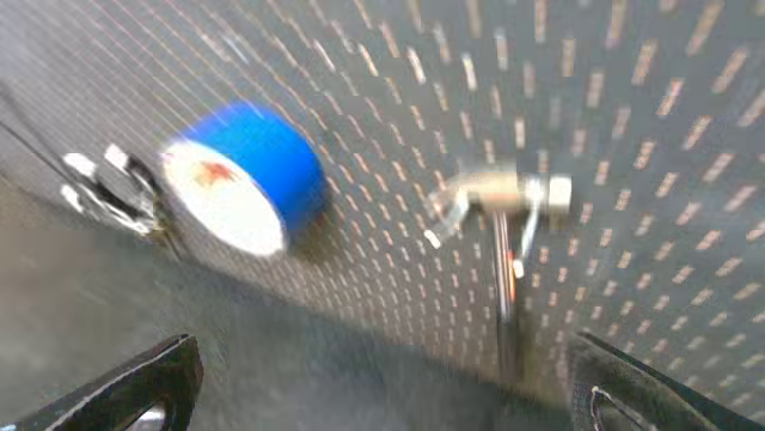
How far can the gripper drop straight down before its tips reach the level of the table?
266 millimetres.
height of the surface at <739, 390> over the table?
118 millimetres.
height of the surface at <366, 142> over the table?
223 millimetres.
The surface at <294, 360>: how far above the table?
0 millimetres.
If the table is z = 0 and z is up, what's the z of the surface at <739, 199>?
236 millimetres.
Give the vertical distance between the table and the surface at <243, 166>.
223 millimetres.
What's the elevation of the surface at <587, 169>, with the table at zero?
235 millimetres.
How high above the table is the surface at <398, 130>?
236 millimetres.
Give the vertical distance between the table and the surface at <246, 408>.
0 millimetres.
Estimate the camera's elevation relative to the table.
361 millimetres.
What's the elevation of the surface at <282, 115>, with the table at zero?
230 millimetres.
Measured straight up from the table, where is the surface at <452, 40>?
284 millimetres.
